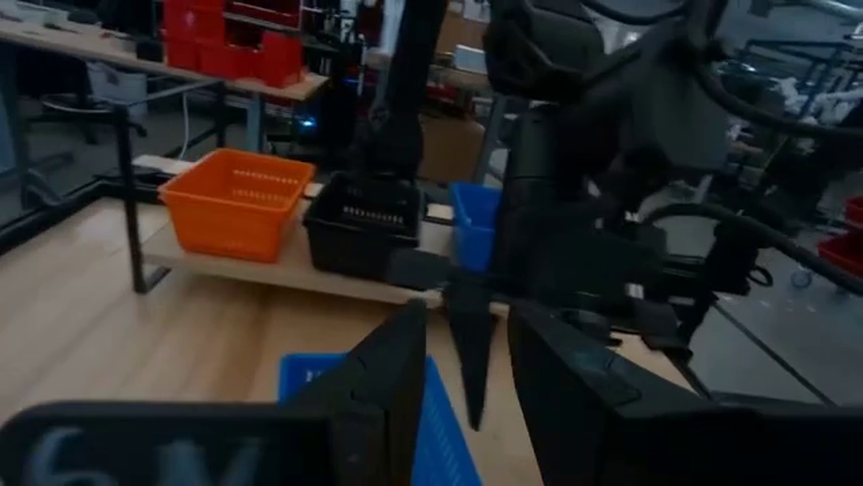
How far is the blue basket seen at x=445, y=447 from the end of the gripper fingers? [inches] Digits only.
8.2
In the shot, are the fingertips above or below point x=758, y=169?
below
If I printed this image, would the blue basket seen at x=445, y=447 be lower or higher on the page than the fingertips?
lower
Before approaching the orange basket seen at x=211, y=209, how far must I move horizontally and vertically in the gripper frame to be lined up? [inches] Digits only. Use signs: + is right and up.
-8.4, -1.9
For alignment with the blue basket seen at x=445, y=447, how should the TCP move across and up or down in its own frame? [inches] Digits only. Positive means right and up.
-0.1, -6.5
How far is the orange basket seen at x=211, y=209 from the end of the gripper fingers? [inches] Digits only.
14.1
